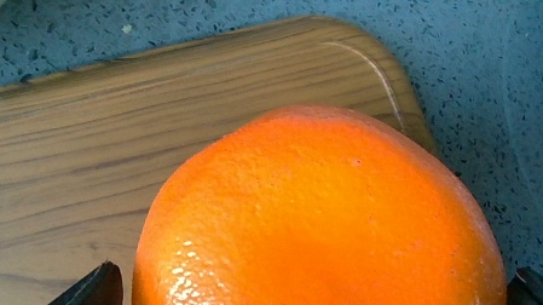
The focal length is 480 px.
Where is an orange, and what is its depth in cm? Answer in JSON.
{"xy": [319, 281], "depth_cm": 7.6}
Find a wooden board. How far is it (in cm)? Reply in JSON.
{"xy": [23, 184], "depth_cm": 13.0}
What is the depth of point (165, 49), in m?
0.151
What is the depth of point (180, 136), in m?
0.141
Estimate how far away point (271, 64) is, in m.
0.152
